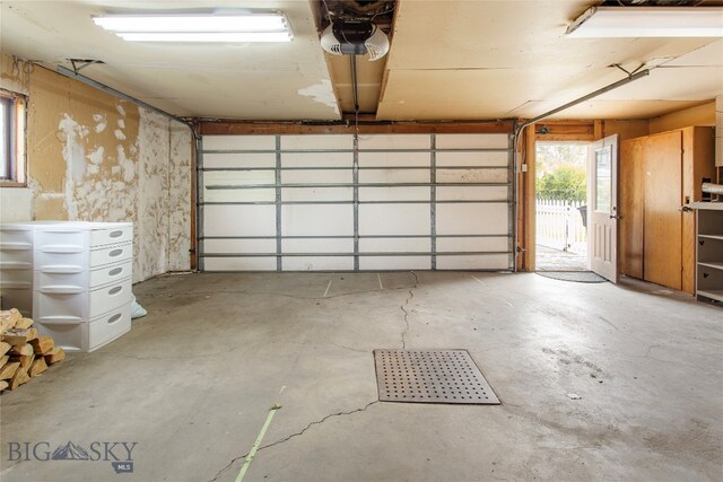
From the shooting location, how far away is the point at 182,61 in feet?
12.3

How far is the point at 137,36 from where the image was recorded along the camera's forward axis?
3.13m

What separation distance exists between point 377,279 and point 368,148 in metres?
2.40

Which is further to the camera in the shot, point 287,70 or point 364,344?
point 287,70

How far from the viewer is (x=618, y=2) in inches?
109

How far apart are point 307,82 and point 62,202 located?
3094 millimetres

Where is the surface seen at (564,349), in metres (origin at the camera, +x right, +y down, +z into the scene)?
(1.68, 0.90, 3.08)

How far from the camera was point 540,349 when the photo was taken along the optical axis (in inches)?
121

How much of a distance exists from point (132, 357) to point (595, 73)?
5.43m

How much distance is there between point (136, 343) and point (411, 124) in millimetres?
5396

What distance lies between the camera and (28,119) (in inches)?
144

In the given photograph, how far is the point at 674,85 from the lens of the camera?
15.4 ft

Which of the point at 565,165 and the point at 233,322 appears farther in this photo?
the point at 565,165

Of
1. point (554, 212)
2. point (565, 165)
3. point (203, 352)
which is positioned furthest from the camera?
point (565, 165)

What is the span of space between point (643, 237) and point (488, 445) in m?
5.57

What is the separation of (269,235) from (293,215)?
1.86 ft

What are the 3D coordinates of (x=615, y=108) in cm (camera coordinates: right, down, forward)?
(402, -209, 589)

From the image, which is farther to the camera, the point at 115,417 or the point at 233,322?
the point at 233,322

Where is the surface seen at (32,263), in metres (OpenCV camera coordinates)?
(-2.66, 0.18, 3.01)

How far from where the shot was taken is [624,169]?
612 centimetres

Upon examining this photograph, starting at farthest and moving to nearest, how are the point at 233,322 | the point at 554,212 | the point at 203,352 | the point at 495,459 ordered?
the point at 554,212 → the point at 233,322 → the point at 203,352 → the point at 495,459

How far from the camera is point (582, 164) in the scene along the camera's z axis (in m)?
18.9

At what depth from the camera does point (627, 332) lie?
3.48 metres
